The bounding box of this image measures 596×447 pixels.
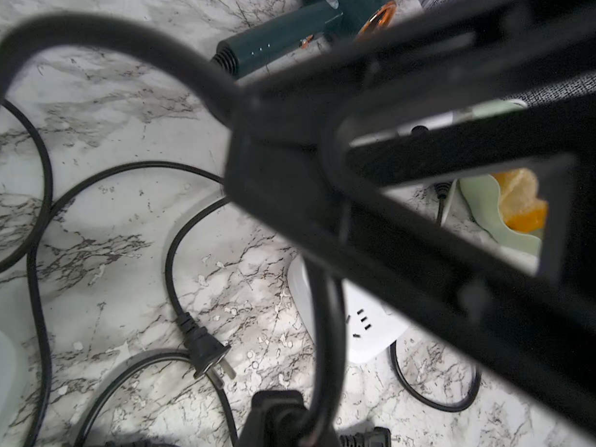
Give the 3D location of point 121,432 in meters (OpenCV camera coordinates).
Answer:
(-0.105, 0.116, 0.181)

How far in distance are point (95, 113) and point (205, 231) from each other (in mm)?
118

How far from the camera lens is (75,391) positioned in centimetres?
17.7

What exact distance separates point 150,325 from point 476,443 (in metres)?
0.31

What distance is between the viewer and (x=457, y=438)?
29.7cm

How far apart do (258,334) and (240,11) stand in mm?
323

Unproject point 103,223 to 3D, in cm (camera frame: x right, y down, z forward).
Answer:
(-13.5, 0.1, 21.7)

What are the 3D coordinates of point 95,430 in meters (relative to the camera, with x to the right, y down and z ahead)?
(-0.117, 0.112, 0.175)

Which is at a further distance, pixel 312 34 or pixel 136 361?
pixel 312 34

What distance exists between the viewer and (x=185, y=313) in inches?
8.45

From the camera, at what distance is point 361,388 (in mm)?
268

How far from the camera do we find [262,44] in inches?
12.47

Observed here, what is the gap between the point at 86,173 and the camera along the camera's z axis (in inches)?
8.82

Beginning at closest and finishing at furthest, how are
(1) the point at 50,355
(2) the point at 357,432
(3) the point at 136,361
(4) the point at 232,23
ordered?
(1) the point at 50,355, (3) the point at 136,361, (2) the point at 357,432, (4) the point at 232,23

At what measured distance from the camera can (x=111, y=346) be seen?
0.636ft

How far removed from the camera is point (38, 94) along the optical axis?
0.23m

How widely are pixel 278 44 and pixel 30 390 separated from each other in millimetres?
327

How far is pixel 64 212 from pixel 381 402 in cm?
27.8

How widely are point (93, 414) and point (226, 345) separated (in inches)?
3.23

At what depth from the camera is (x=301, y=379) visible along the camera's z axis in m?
0.25

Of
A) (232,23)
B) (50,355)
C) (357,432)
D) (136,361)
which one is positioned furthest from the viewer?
(232,23)

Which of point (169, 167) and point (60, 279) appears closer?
point (60, 279)

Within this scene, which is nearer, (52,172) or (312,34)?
(52,172)
